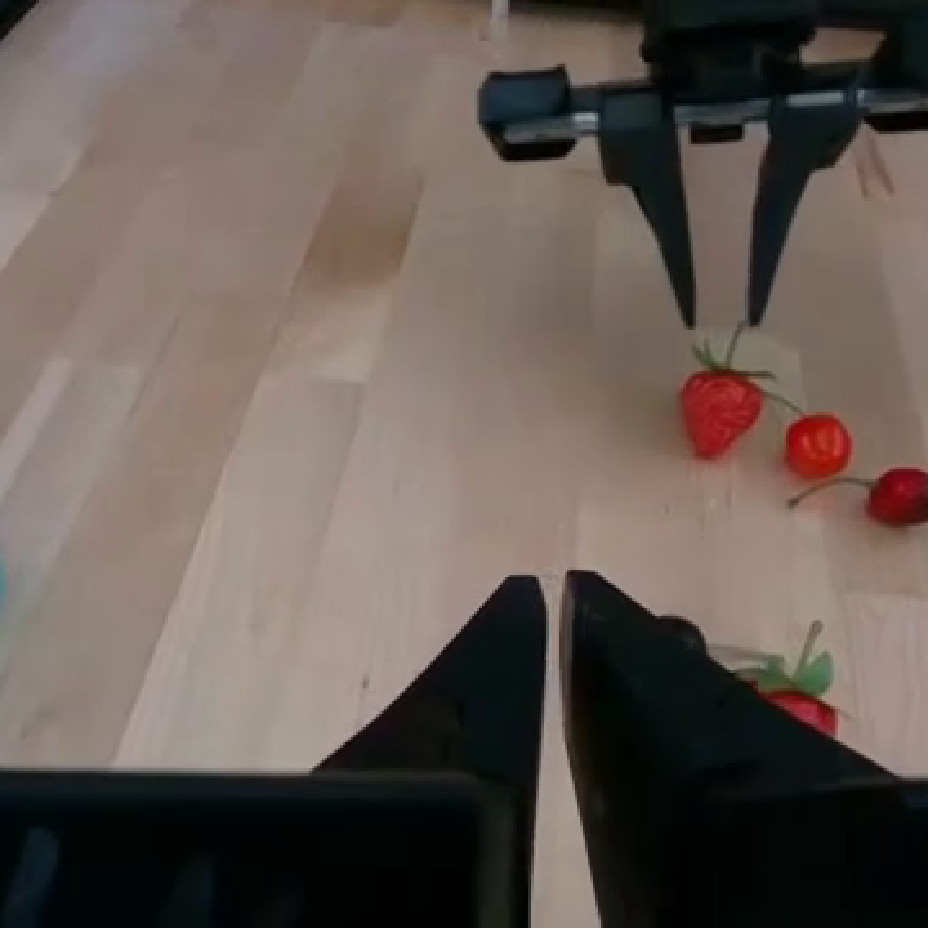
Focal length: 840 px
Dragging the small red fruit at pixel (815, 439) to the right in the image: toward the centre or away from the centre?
away from the centre
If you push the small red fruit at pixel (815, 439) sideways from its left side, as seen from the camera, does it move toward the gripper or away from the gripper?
away from the gripper
